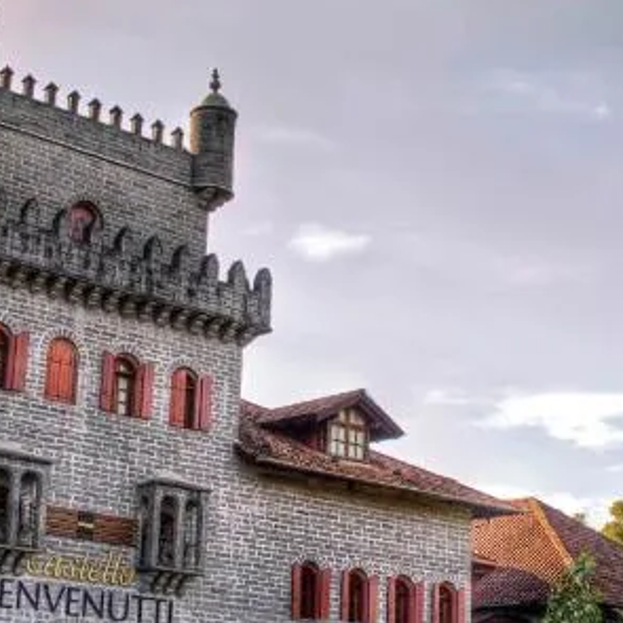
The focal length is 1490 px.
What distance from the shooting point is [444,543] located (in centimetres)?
3954

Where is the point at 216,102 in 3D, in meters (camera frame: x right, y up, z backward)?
(-2.42, 5.33, -37.93)

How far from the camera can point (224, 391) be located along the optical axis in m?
35.8

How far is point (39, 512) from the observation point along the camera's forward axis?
103 ft

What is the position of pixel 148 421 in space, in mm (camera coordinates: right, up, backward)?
(-3732, -2520, -34120)

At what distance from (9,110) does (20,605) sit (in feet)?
36.4

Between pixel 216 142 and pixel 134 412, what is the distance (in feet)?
25.2

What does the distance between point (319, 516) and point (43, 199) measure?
33.9ft

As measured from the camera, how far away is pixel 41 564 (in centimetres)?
3163

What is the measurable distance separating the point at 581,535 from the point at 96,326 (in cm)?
2007

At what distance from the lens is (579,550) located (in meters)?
44.7

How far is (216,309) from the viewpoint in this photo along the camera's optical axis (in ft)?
117

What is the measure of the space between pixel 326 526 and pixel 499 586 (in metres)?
8.71

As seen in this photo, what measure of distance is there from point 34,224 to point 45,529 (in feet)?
21.9

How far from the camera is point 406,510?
38.7 metres

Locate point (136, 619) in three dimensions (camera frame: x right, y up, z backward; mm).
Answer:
(-3883, -6828, -32927)

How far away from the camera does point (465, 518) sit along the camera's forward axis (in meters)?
40.3

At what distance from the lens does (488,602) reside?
42975 millimetres

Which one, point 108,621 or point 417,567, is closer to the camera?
point 108,621
